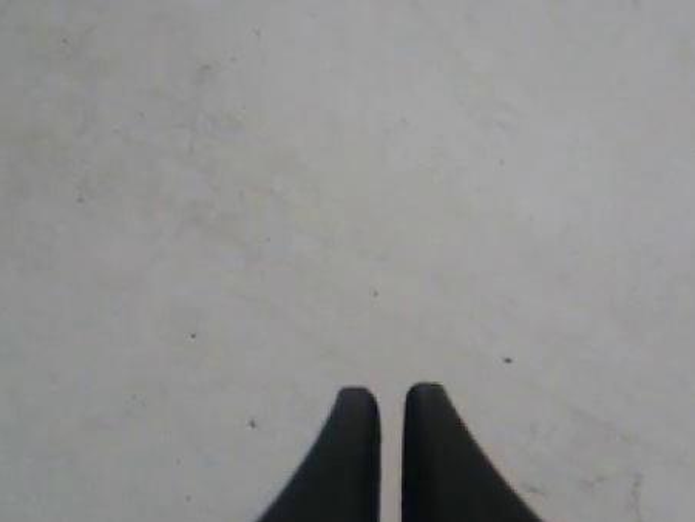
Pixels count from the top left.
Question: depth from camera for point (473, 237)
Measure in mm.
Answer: 230 mm.

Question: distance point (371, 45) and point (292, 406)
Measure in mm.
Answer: 114 mm.

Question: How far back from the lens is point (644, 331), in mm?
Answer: 225 mm.

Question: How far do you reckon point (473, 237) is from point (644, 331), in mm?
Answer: 58 mm.

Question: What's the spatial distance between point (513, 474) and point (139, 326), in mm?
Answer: 124 mm.

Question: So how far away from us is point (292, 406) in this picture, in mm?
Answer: 239 mm.

